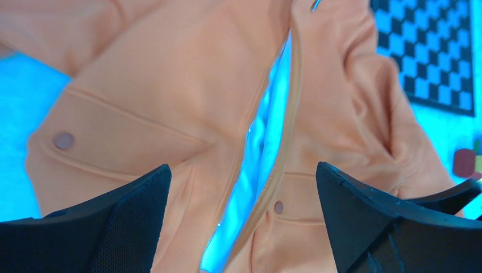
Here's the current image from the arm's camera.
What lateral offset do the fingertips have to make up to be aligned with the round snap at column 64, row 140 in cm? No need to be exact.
17 cm left
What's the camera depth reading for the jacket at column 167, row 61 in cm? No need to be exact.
30 cm
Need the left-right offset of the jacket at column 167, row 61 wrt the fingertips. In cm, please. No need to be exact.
9 cm left
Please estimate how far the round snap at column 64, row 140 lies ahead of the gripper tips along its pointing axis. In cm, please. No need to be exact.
6 cm
